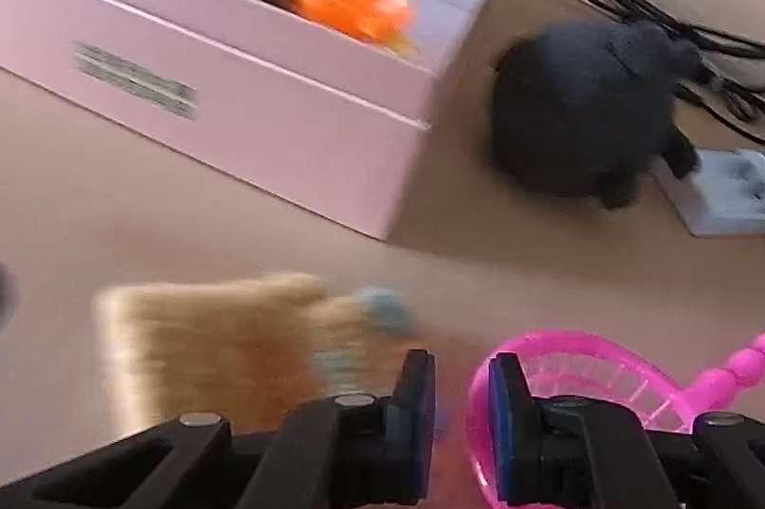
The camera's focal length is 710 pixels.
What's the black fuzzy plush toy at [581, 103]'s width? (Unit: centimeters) 7 centimeters
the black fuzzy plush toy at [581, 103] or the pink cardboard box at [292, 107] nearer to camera The pink cardboard box
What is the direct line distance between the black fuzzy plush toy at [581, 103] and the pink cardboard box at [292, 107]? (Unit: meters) 0.10 meters
